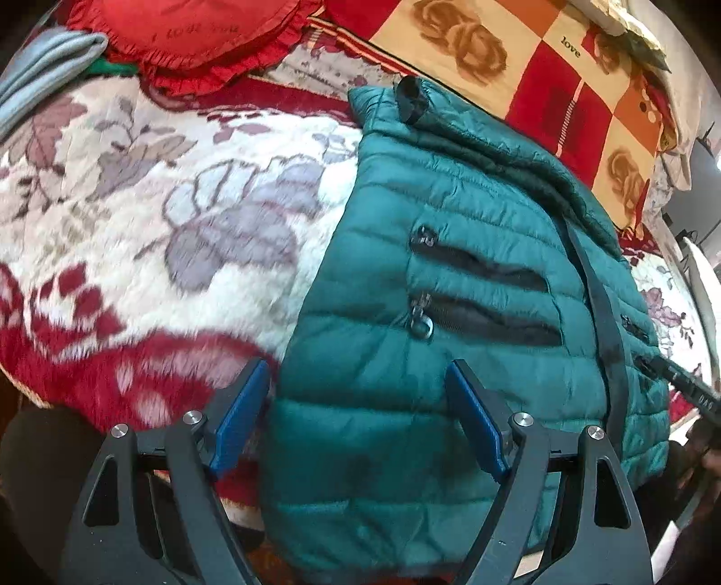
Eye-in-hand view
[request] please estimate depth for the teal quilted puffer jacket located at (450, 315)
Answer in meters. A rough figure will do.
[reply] 0.14
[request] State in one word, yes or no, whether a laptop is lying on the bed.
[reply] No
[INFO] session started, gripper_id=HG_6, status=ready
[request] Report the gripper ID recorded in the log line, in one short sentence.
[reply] The gripper ID is HG_6.
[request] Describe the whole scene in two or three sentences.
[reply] A teal quilted garment with black zippers lies on a bed covered by a plush white-and-red floral blanket. Behind it are a red ruffled cushion and a checked fabric in red, orange and cream with a rose pattern. Dark gripper jaws with blue pads reach in from the bottom of the view.
